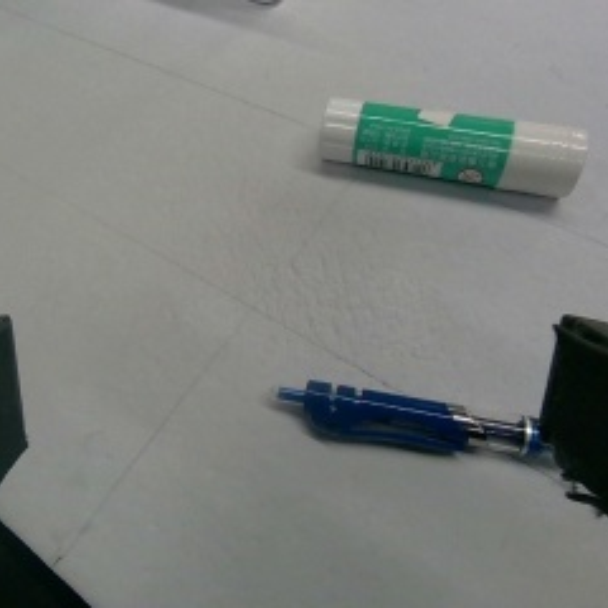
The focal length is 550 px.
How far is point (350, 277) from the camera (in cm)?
21.2
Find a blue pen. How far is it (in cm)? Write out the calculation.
Pixel: (350, 414)
Opposite edges: (407, 444), (415, 399)
Apparent size = sqrt((415 - 407)^2 + (444 - 399)^2) = 46 px
Real size ≈ 1.4 cm
Distance = focal length * real size / apparent size = 550 * 1.4 / 46 = 16.7 cm
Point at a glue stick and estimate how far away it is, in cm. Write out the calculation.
Pixel: (492, 153)
Opposite edges: (321, 128), (580, 165)
Apparent size = sqrt((580 - 321)^2 + (165 - 128)^2) = 262 px
Real size ≈ 9.6 cm
Distance = focal length * real size / apparent size = 550 * 9.6 / 262 = 20.2 cm
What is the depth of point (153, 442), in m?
0.189
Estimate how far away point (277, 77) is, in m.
0.274
